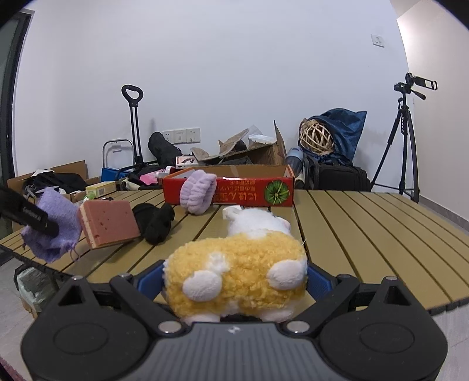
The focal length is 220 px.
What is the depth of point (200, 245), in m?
0.120
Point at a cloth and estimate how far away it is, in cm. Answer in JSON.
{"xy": [65, 218], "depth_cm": 23.3}
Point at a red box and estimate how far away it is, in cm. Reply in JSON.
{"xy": [229, 188], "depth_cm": 51.2}
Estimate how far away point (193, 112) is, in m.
1.210
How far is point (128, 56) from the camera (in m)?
1.127
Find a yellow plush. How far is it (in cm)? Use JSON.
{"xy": [237, 275], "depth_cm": 10.9}
